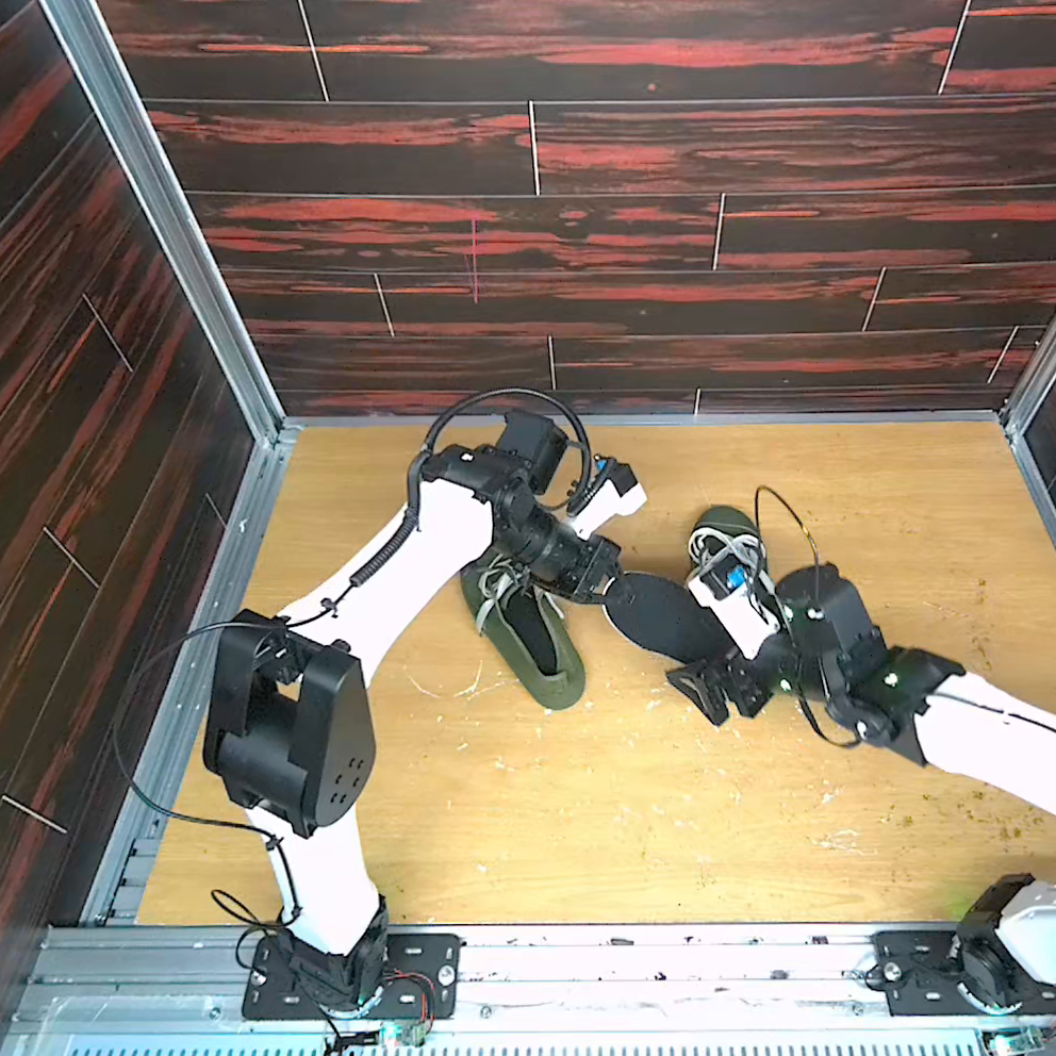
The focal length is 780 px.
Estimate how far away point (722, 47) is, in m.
0.820
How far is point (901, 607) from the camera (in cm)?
101.4
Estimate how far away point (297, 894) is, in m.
0.586
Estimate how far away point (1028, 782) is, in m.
0.526
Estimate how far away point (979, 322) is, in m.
1.119
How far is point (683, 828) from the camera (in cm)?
84.5
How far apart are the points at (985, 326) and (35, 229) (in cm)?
116.8
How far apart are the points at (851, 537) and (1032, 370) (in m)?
0.389
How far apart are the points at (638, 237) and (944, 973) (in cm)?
86.4
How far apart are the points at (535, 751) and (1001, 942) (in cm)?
48.5
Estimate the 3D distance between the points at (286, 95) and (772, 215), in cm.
57.2
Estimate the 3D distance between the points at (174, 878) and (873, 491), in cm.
99.3
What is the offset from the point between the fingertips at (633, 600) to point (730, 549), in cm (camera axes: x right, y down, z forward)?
12.3, -4.4, 13.5
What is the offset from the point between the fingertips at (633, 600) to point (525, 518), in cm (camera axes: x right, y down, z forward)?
-10.0, -9.0, -13.3
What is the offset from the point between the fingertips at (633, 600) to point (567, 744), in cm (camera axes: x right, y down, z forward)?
-7.3, 17.7, 8.2
